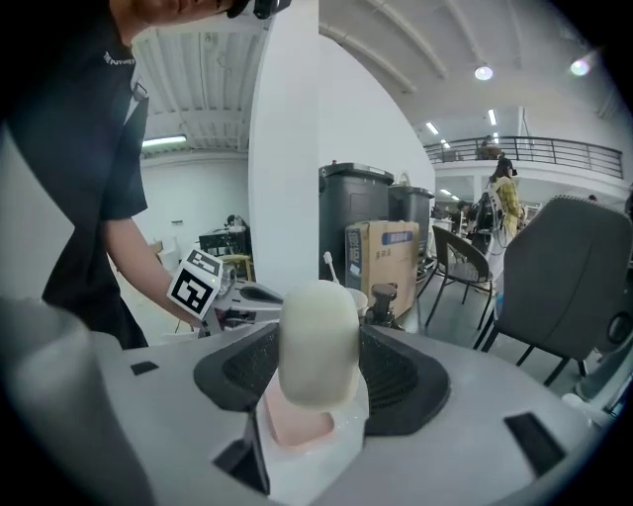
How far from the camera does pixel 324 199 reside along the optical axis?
2.923 feet

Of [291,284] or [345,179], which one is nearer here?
[291,284]

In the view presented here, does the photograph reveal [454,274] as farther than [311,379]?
Yes

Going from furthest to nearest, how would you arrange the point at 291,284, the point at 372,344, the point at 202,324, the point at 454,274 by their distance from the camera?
the point at 454,274
the point at 291,284
the point at 202,324
the point at 372,344

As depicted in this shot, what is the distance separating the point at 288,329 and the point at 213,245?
173.9cm

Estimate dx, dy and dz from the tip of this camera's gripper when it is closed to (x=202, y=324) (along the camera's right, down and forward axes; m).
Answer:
(-0.163, 0.055, 0.071)

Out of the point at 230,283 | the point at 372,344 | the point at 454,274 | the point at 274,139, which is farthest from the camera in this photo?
the point at 454,274

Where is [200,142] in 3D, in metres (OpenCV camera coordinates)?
(-2.562, -2.406, 2.354)

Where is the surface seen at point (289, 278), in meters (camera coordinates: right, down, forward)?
(-0.104, 0.101, 0.558)

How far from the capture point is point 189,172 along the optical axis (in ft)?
8.340

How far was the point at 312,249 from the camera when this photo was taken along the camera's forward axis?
0.579 m

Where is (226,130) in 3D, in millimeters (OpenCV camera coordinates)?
(-1826, -2441, 2248)

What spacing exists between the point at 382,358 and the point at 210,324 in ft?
0.737

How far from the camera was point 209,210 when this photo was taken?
3022 mm

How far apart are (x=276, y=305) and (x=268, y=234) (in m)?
0.297

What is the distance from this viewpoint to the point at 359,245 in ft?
2.356

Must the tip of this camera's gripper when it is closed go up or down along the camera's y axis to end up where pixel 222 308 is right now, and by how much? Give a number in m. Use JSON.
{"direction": "down", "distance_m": 0.026}

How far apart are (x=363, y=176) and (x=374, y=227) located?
0.383m

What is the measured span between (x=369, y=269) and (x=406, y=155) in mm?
2455

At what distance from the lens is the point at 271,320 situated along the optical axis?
23.6cm

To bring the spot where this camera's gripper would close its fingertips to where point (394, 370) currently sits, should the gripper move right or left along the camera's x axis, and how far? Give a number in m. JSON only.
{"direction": "right", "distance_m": 0.048}

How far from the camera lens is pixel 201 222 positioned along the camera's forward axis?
293.9 cm

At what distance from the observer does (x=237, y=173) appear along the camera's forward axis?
3201 millimetres

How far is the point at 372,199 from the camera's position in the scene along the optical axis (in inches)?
35.68

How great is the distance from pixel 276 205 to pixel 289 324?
44.2cm

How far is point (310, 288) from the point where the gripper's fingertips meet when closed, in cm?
2.6

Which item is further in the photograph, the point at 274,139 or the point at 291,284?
the point at 291,284
